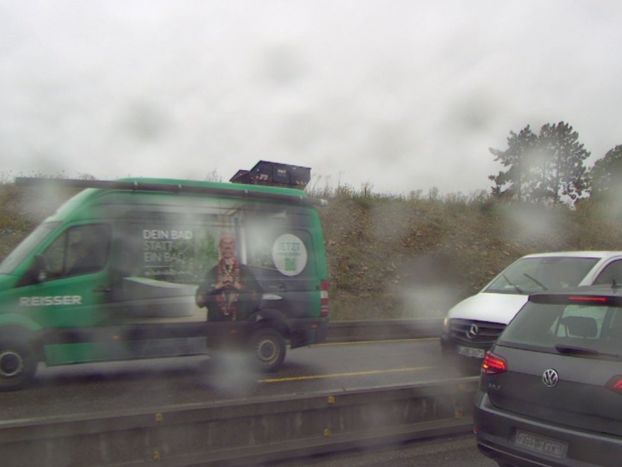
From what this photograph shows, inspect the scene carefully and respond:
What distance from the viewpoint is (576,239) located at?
36.6 metres

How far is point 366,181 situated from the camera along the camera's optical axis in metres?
34.7

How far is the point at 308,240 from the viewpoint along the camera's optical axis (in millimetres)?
10262

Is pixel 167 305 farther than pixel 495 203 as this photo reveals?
No

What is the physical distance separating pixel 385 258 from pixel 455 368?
2319 cm

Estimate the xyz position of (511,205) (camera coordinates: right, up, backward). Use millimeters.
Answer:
(12188, 1563, -39678)

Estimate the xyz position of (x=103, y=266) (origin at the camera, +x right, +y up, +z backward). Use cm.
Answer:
(-281, -43, -852)

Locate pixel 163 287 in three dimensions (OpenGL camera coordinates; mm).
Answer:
(-2080, -737, -8884)

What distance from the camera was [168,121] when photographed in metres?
9.18

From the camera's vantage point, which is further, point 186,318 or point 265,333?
point 265,333

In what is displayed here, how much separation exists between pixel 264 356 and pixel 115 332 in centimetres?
233

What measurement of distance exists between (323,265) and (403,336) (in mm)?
5690

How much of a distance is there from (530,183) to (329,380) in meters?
62.8

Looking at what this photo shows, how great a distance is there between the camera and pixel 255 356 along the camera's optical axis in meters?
9.48

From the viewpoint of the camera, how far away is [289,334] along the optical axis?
9.97 metres

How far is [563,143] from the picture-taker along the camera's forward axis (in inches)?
2593

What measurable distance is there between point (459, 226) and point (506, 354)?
3020 cm

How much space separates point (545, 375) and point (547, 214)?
125 feet

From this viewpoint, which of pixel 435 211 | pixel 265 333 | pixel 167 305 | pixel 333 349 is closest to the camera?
pixel 167 305

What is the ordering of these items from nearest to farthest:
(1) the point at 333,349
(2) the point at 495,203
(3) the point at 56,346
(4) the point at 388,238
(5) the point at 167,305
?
(3) the point at 56,346 < (5) the point at 167,305 < (1) the point at 333,349 < (4) the point at 388,238 < (2) the point at 495,203

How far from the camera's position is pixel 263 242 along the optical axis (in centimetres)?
977

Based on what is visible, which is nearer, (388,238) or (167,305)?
(167,305)

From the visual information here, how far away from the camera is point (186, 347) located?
29.7 ft
